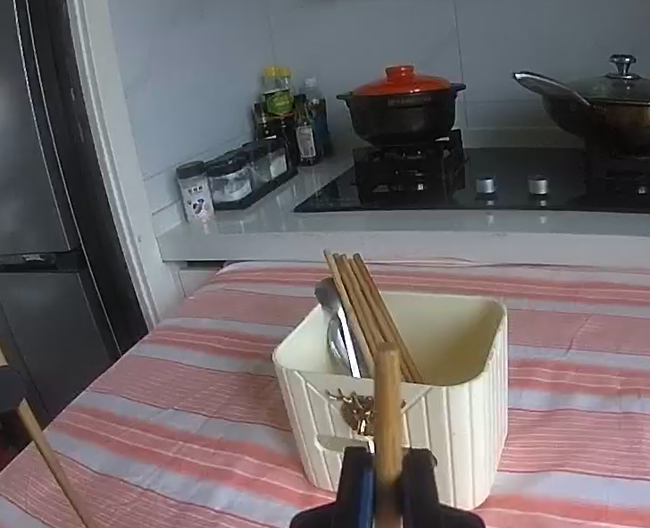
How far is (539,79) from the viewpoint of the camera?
26.75 inches

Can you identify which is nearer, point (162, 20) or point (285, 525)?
point (285, 525)

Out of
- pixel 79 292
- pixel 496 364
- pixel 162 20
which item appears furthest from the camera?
pixel 79 292

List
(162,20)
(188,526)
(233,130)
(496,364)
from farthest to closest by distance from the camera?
(233,130) > (162,20) > (188,526) > (496,364)

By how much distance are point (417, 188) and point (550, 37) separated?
525 millimetres

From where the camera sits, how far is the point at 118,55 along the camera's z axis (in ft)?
2.908

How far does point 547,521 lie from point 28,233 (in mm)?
1142

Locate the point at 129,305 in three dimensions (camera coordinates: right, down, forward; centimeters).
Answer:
(-38.2, 7.4, 102.4)

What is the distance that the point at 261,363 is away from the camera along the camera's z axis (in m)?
0.635

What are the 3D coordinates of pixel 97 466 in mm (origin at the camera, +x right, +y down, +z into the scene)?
(-240, 202, 505)

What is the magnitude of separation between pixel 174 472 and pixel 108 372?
25.0 centimetres

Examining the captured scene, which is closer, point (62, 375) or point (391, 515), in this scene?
point (391, 515)

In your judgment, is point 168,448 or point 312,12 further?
point 312,12

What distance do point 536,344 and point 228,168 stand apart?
0.699m

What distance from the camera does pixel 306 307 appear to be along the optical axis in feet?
2.450

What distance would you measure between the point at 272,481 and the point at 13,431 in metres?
1.573

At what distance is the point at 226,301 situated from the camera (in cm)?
81.1

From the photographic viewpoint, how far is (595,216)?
0.750m

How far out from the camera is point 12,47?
0.898 m

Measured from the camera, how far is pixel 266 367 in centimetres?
62.4

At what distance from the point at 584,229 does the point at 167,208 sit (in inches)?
29.29

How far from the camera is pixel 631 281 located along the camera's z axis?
0.651 m

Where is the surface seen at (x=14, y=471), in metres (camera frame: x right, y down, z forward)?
(-0.357, 0.220, 0.516)
